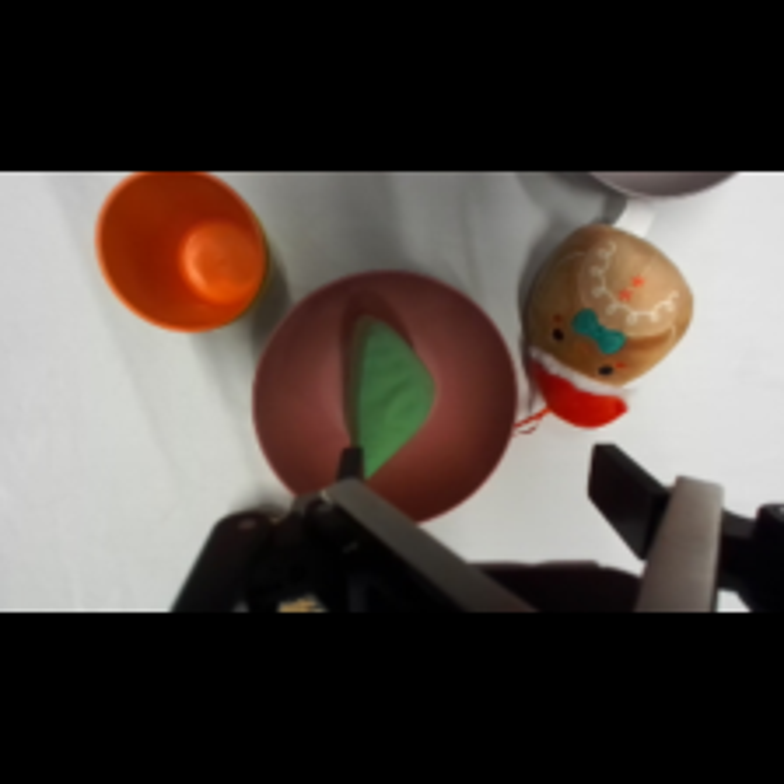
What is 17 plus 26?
17 plus 26 is 43.
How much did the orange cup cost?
I can't tell the cup's price from a photo.
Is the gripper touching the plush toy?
No, the gripper isn't touching the plush toy.
Estimate the distance from the camera to the flat bright green triangle block near x=390, y=400.
31.2 centimeters
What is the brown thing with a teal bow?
A gingerbread plush toy
